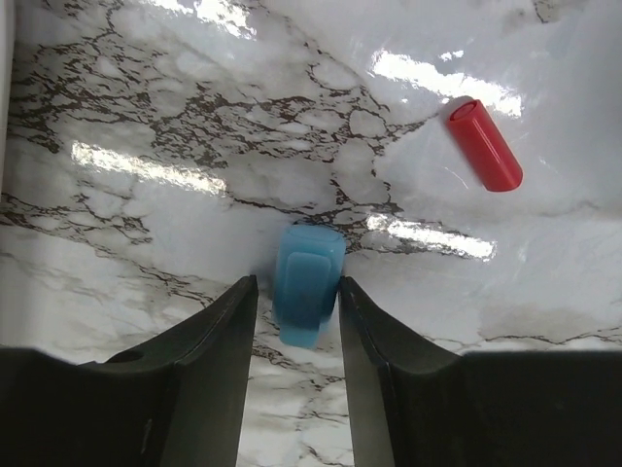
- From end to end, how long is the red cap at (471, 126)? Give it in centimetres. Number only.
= 3.2
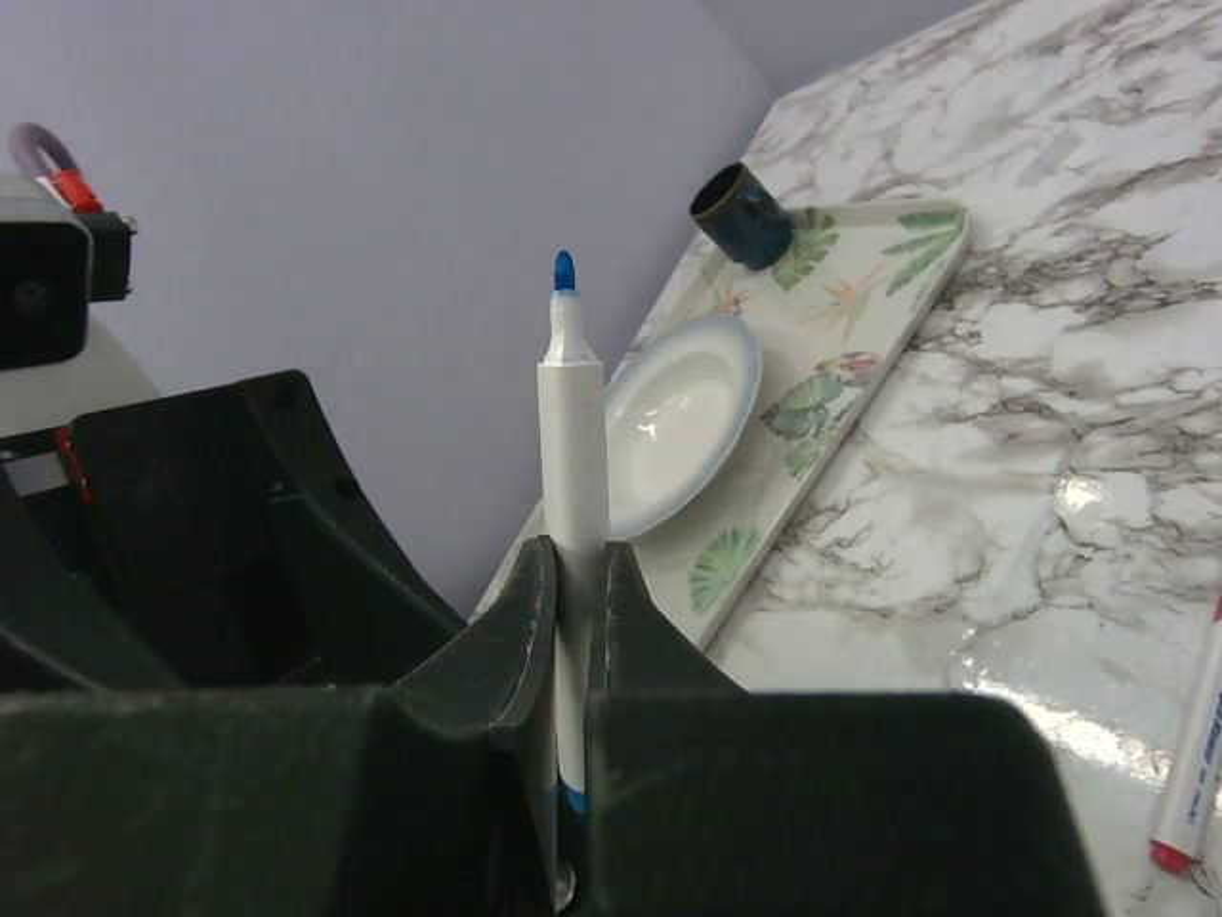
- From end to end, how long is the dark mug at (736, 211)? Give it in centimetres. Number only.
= 9.5
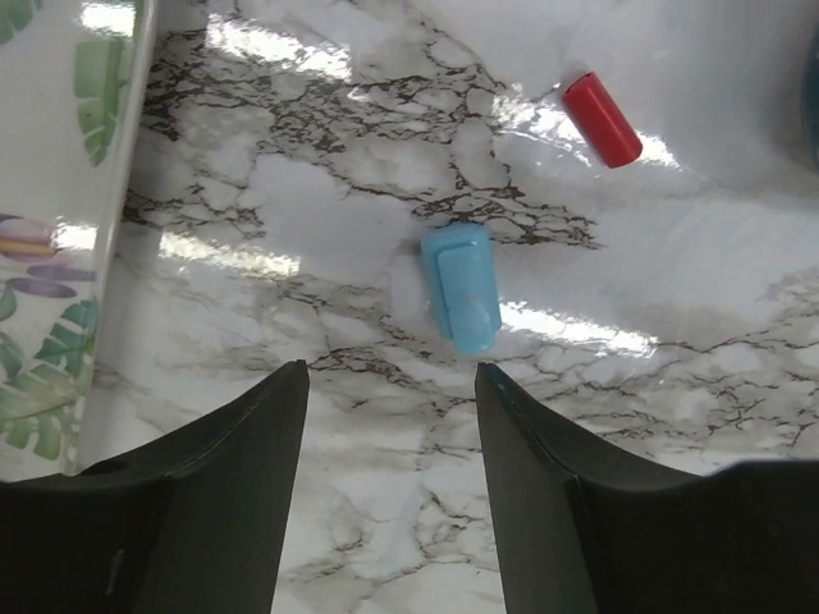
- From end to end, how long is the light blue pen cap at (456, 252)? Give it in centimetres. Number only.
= 4.7
